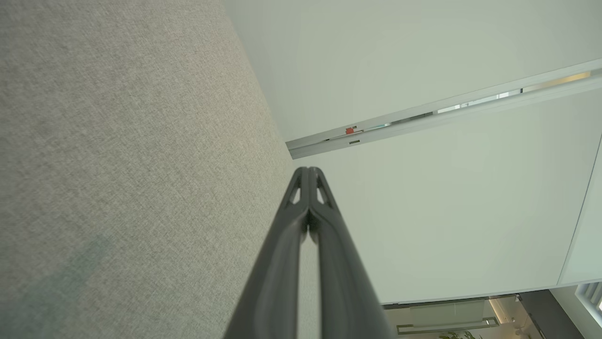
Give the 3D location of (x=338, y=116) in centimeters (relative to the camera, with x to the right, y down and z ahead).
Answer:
(12.0, -14.5, 73.6)

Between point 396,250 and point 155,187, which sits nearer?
point 155,187

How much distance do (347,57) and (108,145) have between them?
0.635 meters

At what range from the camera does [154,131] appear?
7.01 inches

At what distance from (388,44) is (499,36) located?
0.284 metres

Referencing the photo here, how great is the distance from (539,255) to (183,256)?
1.277m

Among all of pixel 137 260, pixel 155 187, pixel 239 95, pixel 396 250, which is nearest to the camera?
pixel 137 260

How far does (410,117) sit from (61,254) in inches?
30.79

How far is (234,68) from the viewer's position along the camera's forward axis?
327 mm

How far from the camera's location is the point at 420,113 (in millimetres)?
700

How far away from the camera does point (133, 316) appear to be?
5.42 inches

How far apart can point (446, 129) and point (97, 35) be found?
0.821 metres

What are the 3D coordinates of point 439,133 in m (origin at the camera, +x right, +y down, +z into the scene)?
(0.439, -0.089, 0.723)

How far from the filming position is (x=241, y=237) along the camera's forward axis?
0.245 m

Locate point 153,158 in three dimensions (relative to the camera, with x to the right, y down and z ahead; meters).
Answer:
(-0.112, -0.002, 0.171)

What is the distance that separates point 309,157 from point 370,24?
442 mm

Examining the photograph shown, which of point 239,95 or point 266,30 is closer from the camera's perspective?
point 239,95

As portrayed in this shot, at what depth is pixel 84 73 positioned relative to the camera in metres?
0.139

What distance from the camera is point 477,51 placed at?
0.599 m

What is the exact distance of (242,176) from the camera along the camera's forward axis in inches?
10.80

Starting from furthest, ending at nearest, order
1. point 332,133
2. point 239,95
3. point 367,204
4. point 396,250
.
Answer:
point 396,250 → point 367,204 → point 332,133 → point 239,95

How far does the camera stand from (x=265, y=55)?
2.217 feet

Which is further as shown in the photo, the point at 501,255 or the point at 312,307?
the point at 501,255
